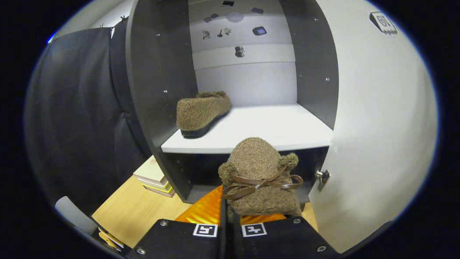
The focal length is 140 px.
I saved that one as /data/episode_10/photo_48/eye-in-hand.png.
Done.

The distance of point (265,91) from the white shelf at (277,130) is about 22.1 cm.
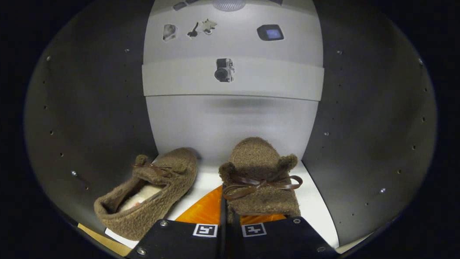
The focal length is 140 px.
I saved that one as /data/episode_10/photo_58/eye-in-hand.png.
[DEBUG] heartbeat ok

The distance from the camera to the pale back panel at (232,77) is 21.0 cm.
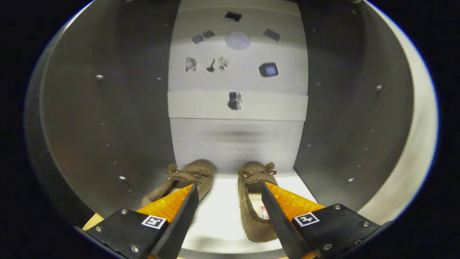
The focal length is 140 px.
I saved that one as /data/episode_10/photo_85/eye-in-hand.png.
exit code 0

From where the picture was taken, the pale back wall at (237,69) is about 28.9 cm away.
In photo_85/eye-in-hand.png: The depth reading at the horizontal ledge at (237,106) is 30.7 cm.
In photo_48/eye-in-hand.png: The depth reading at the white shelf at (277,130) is 26.5 cm.
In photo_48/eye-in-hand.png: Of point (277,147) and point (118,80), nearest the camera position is point (277,147).
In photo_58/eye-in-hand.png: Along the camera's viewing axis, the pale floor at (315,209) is 16.0 cm out.
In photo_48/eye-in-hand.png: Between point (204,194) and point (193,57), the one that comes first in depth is point (204,194).
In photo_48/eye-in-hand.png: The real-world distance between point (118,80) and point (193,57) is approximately 74.3 cm.
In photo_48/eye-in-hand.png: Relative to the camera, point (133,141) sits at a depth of 87.4 cm.
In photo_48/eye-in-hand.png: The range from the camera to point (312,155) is 31.0 cm.
